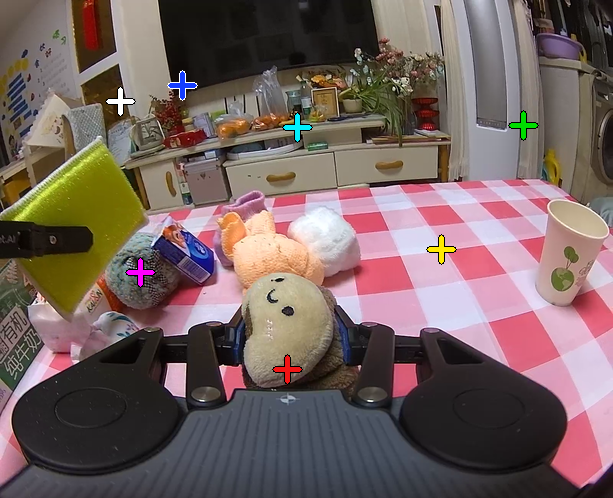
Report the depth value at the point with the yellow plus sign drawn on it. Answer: The depth of the point with the yellow plus sign drawn on it is 27.7 centimetres.
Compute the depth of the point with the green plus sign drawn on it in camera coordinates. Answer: In camera coordinates, the point with the green plus sign drawn on it has a depth of 92.5 centimetres.
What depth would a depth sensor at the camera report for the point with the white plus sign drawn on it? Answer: The point with the white plus sign drawn on it is at a depth of 151.4 centimetres.
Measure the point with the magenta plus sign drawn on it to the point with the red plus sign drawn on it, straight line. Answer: The estimated distance from the point with the red plus sign drawn on it to the point with the magenta plus sign drawn on it is 21.5 centimetres.
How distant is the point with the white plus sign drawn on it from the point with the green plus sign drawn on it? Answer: Taking depth into account, the point with the green plus sign drawn on it and the point with the white plus sign drawn on it are 240.0 centimetres apart.
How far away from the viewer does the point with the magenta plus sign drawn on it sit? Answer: Relative to the camera, the point with the magenta plus sign drawn on it sits at a depth of 24.3 centimetres.
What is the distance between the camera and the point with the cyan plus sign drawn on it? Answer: Seen from the camera, the point with the cyan plus sign drawn on it lies at a depth of 127.7 centimetres.
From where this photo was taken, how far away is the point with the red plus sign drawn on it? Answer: From where the picture was taken, the point with the red plus sign drawn on it is about 8.6 centimetres away.
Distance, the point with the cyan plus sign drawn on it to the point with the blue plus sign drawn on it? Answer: The segment joining the point with the cyan plus sign drawn on it and the point with the blue plus sign drawn on it has a length of 77.3 centimetres.
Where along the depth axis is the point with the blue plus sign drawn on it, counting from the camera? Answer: The distance between the lens and the point with the blue plus sign drawn on it is 138.9 centimetres.
